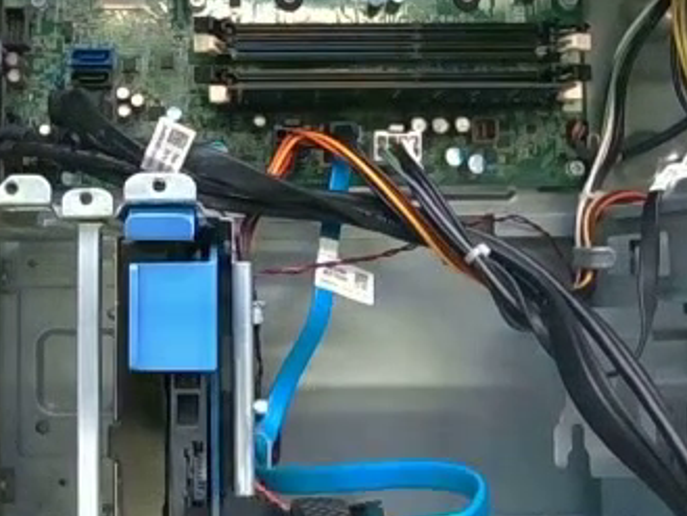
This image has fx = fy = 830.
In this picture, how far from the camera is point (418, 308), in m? 0.373m
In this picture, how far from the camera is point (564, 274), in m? 0.367m
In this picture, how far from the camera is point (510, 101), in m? 0.353m
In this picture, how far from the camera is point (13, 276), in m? 0.342m
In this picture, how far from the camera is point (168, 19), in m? 0.339m
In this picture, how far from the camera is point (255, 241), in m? 0.360m
